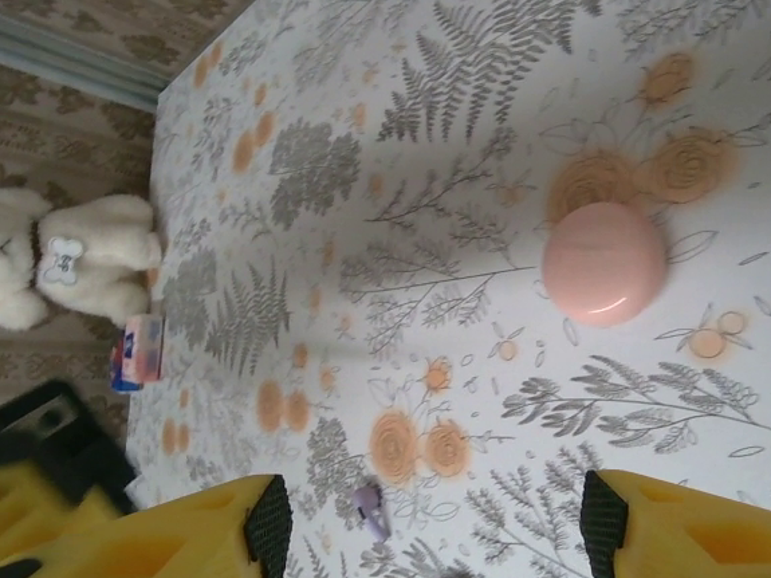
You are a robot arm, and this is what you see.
- the lilac earbud @ <365, 498> side relative to gripper (left/right): Left
- gripper tip distance to the pale pink round case @ <604, 260>: 0.133 m
- fingertips to the lilac earbud @ <365, 498> along approach axis: 0.155 m
